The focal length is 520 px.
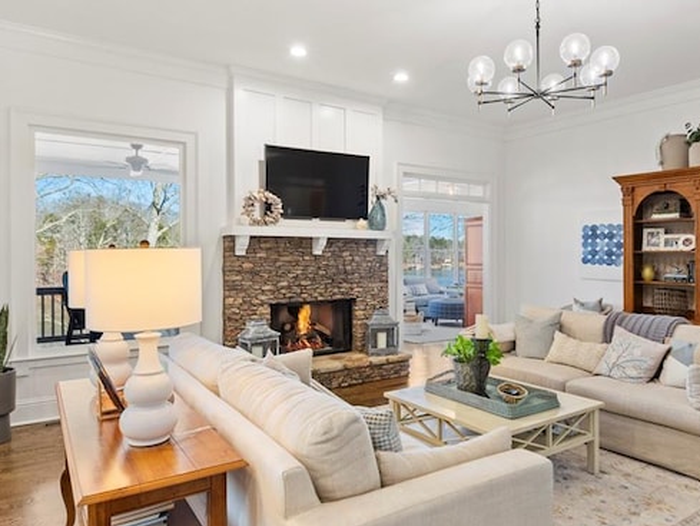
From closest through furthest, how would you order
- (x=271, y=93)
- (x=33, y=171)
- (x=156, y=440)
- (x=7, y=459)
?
(x=156, y=440) < (x=7, y=459) < (x=33, y=171) < (x=271, y=93)

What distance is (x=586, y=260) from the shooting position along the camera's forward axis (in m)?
6.30

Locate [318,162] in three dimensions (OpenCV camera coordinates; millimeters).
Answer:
(-327, -1064, 5566)

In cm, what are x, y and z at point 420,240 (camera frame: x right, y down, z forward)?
(146, -47, 1071)

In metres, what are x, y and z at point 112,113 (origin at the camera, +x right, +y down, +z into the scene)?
(-2.05, -1.29, 4.65)

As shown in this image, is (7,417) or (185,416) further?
(7,417)

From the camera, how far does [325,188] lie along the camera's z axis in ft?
18.4

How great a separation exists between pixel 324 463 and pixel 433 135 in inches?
222

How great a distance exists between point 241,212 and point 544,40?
124 inches

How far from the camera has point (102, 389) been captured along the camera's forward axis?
2.32 metres

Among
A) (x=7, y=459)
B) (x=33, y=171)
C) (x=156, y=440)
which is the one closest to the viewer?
(x=156, y=440)

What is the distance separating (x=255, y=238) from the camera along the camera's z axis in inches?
208

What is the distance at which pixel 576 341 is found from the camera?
4.15 m

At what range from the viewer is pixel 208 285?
5.09 meters

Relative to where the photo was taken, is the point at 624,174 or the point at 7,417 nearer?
the point at 7,417

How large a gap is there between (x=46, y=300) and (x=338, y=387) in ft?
10.6

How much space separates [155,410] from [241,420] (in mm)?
301

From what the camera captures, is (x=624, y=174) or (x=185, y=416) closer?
(x=185, y=416)

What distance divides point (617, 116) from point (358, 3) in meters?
3.85

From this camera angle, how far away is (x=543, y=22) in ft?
12.8

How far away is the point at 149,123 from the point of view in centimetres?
481

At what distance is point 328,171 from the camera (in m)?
5.63

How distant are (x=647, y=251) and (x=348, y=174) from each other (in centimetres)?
334
